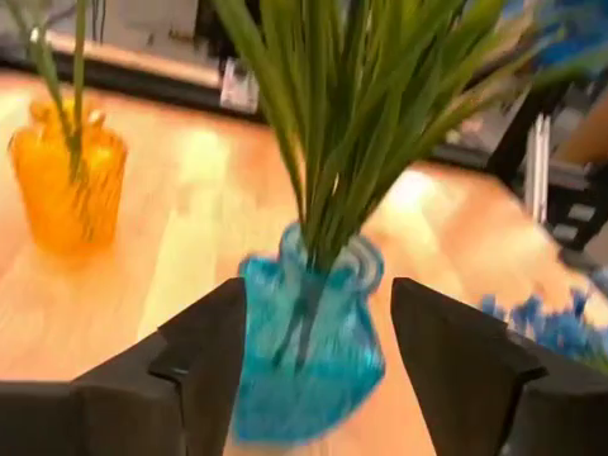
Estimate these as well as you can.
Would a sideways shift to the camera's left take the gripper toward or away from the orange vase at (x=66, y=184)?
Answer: toward
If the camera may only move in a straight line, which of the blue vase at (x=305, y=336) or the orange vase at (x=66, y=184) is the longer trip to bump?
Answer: the orange vase
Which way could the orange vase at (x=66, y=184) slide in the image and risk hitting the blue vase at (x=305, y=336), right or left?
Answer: right
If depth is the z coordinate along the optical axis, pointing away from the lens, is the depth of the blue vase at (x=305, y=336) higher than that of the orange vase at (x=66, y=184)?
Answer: no
